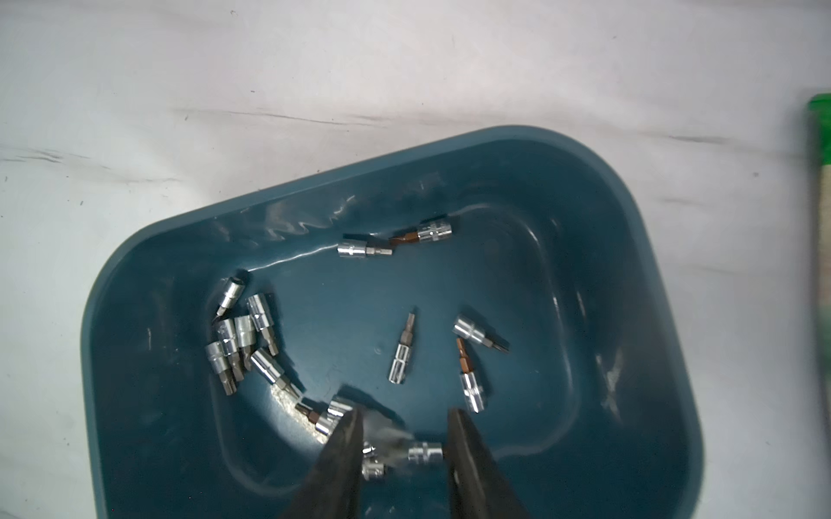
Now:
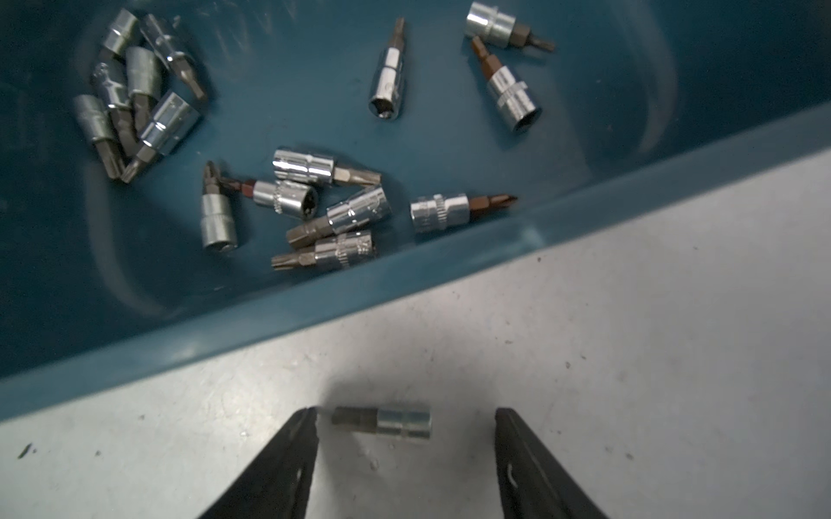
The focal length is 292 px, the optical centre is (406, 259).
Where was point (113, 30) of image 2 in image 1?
[228, 296]
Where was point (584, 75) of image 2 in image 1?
[526, 369]
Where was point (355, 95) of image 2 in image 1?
[379, 358]
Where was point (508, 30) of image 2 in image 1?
[479, 340]
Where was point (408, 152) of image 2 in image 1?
[410, 403]
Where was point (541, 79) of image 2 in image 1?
[498, 367]
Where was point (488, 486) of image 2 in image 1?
out of view
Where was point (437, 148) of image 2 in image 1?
[428, 404]
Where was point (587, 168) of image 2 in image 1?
[518, 435]
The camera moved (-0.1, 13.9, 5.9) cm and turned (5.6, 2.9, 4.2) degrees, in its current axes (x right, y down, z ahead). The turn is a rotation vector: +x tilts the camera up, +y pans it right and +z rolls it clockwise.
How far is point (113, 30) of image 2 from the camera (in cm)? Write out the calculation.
Match in image 1: (228, 296)
Lens distortion: small, but non-square pixels can throw off triangulation
Estimated depth ≈ 12.1 cm
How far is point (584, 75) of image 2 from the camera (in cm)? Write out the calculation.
Match in image 1: (526, 369)
Lens distortion: small, but non-square pixels can throw off triangulation
Estimated depth ≈ 11.2 cm
